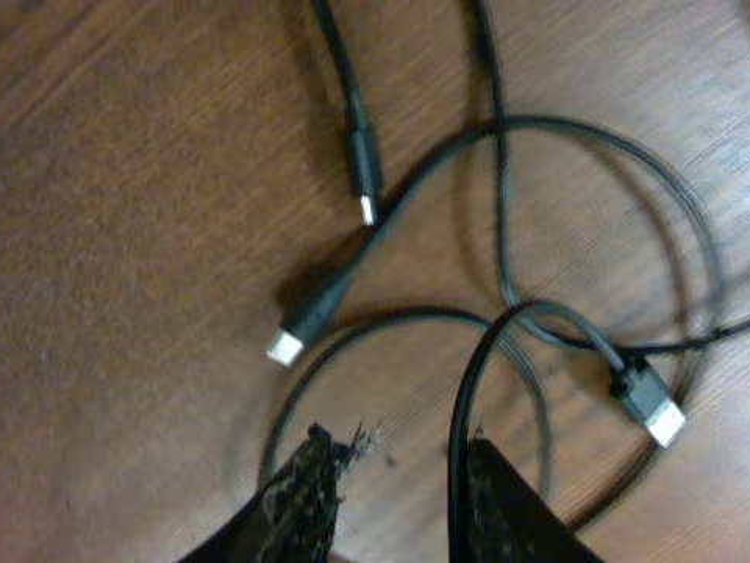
Operator: Quick one: depth of the small plug at 639,390 (centimetres)? No need to be exact. Don't use digits.
Robot: Fifteen centimetres
